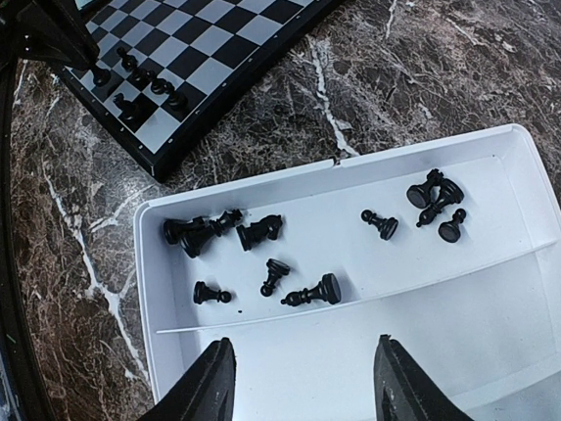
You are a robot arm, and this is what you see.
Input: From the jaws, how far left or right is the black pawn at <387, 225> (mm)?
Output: 52 mm to the right.
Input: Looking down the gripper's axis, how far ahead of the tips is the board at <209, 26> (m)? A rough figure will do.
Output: Around 0.27 m.
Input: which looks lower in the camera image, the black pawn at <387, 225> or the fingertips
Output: The fingertips.
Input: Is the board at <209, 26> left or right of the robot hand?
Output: Left.
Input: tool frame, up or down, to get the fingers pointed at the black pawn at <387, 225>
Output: Down.
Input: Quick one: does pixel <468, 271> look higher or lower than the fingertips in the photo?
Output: Higher.
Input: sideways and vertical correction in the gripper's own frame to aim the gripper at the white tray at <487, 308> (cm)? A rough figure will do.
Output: 12 cm to the right / 7 cm down.
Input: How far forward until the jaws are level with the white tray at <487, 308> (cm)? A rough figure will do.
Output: Around 7 cm.
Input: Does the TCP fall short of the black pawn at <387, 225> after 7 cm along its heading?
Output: Yes.
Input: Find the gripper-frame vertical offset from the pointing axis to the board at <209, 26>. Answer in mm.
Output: 101 mm up.
